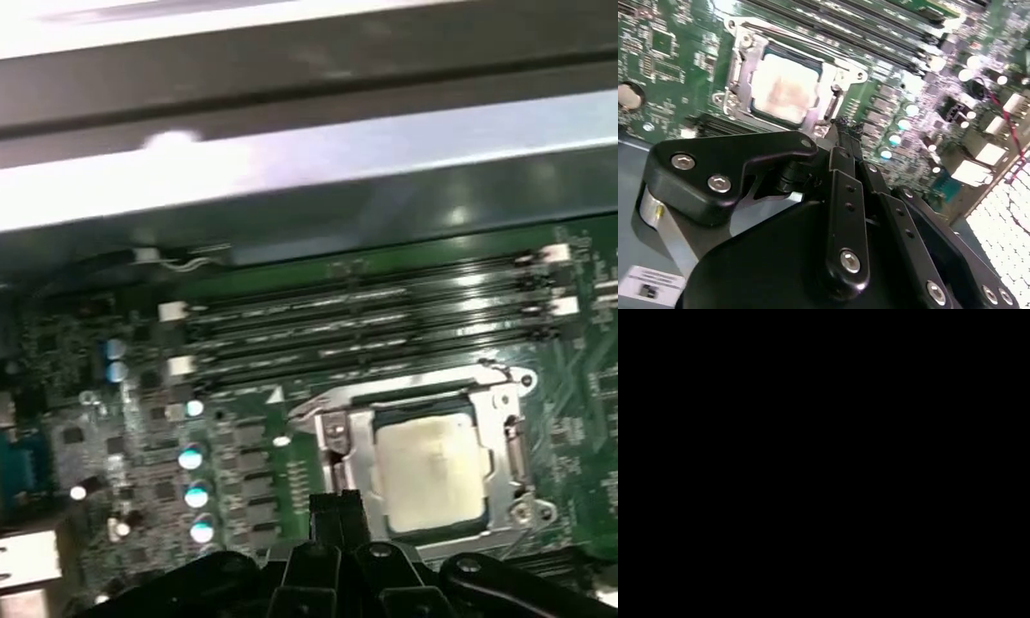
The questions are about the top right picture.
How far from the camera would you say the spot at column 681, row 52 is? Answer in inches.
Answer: Around 7.1 in.
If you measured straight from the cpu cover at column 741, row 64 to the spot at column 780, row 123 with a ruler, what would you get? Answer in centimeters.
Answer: Around 5.0 cm.
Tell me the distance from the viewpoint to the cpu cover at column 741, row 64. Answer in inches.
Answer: Around 7.0 in.
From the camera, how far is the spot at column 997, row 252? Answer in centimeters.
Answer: Around 16.2 cm.
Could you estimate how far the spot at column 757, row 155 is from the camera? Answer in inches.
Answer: Around 3.5 in.
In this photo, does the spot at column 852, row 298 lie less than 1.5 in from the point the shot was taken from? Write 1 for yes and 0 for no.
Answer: 0
